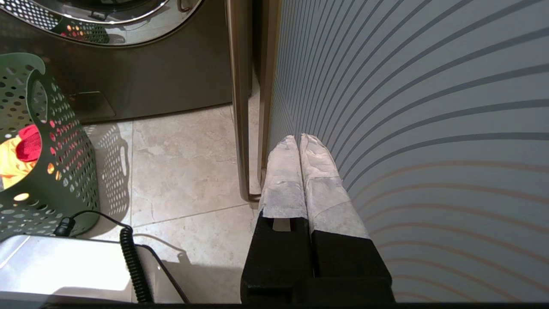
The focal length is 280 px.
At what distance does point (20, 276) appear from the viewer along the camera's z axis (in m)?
0.443

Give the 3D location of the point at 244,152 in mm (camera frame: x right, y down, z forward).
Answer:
(-62, -4, 543)

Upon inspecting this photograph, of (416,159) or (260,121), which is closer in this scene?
(416,159)

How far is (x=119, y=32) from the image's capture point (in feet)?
2.189

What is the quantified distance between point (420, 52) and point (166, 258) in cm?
72.2

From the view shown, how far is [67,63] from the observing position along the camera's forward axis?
71.0 centimetres

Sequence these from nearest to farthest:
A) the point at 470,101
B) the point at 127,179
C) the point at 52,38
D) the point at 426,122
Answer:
the point at 470,101 < the point at 426,122 < the point at 52,38 < the point at 127,179

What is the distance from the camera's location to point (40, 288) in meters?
0.434

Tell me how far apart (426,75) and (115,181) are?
2.814 ft

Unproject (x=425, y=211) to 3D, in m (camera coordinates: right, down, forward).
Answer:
(0.108, 0.041, 0.199)

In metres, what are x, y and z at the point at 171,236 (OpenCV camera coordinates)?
(-0.275, 0.216, 0.731)

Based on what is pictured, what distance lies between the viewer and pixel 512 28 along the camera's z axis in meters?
0.117

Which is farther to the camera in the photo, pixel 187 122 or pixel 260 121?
pixel 187 122

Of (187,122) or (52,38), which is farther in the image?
(187,122)

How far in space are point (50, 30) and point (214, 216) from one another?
59.2 centimetres

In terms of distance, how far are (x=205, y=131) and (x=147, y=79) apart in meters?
0.232

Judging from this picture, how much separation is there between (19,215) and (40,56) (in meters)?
0.403

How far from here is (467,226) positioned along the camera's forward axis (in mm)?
168

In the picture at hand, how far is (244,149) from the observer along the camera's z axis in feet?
1.746

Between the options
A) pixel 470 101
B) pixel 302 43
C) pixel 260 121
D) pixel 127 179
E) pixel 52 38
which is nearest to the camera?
pixel 470 101

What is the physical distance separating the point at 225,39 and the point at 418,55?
2.251 ft

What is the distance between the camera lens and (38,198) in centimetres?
52.3

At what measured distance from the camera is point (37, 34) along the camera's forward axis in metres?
0.639
